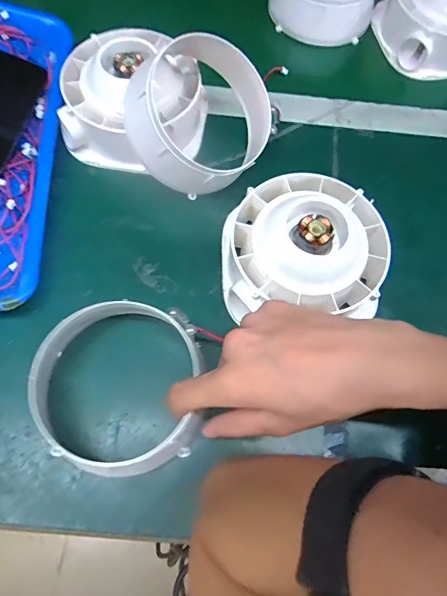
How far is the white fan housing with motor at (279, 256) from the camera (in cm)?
35.2
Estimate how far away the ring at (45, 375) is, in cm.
28.8
